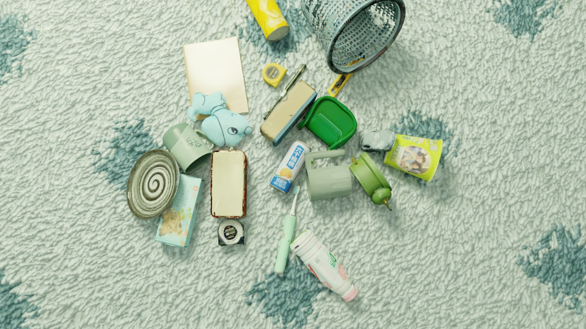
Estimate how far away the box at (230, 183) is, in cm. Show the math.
Edge pixels: (228, 150), (228, 218)
Actual size: about 16.9 cm
Size in pixels = 218 - 150 = 68 px
Focal length: about 420 px
Distance = focal length * actual size / size in pixels = 420 * 16.9 / 68 = 104.4 cm
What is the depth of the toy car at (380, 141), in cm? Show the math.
Edge pixels: (360, 140), (395, 140)
Actual size: about 8.9 cm
Size in pixels = 395 - 360 = 35 px
Distance = focal length * actual size / size in pixels = 420 * 8.9 / 35 = 106.8 cm
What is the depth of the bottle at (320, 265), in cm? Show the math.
Edge pixels: (297, 236), (354, 297)
Actual size: about 20.5 cm
Size in pixels = sqrt((354 - 297)^2 + (297 - 236)^2) = 83 px
Distance = focal length * actual size / size in pixels = 420 * 20.5 / 83 = 103.7 cm
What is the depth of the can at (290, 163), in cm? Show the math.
Edge pixels: (303, 142), (277, 189)
Actual size: about 13.7 cm
Size in pixels = sqrt((303 - 277)^2 + (189 - 142)^2) = 54 px
Distance = focal length * actual size / size in pixels = 420 * 13.7 / 54 = 106.6 cm
